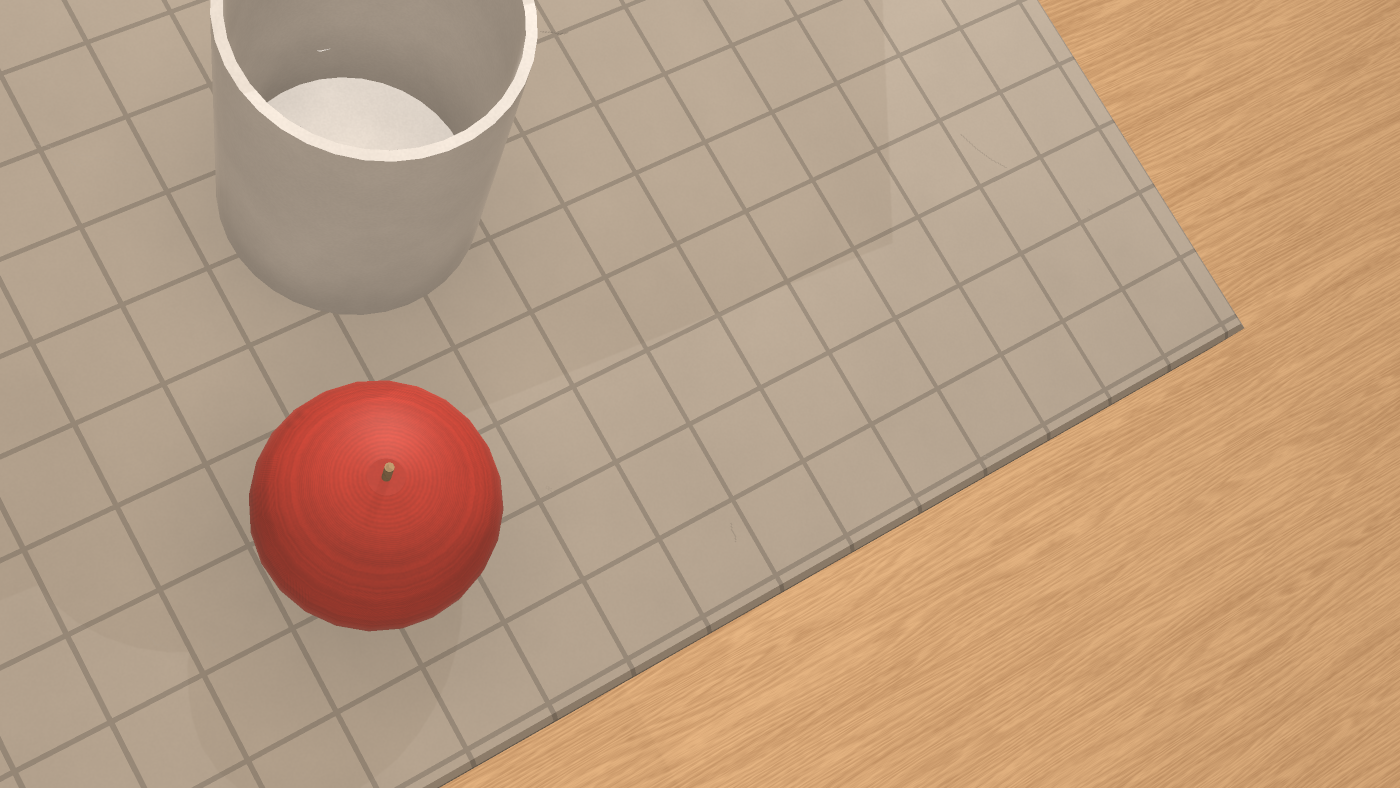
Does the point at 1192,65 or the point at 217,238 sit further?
the point at 1192,65

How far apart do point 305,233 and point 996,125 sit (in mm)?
254

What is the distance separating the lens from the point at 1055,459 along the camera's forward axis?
128.3cm

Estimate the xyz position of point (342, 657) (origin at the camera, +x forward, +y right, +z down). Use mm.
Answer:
(492, -102, 75)

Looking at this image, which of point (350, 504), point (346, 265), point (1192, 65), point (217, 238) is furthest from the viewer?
point (1192, 65)

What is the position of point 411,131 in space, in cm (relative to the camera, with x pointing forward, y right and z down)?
(54.0, -9.1, -8.3)

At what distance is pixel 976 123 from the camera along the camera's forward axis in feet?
1.961

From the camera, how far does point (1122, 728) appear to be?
1233 millimetres

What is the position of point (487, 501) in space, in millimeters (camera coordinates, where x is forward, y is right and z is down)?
(463, -57, 29)

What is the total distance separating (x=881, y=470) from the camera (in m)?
0.551

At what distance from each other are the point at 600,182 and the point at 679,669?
661 mm

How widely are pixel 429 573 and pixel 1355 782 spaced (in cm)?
101.5

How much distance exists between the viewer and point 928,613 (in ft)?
4.008

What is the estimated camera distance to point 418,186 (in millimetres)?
437

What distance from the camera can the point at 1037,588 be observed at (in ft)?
4.096

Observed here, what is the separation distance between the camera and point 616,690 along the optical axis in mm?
1150

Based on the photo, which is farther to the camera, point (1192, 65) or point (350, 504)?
point (1192, 65)

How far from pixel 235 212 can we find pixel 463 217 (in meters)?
0.066

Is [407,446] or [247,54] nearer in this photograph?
[407,446]

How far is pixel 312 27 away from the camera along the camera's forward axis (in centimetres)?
50.3

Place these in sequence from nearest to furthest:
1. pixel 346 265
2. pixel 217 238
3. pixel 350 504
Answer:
pixel 350 504
pixel 346 265
pixel 217 238

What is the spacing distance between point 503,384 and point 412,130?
0.086 m

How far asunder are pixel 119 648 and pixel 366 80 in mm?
190
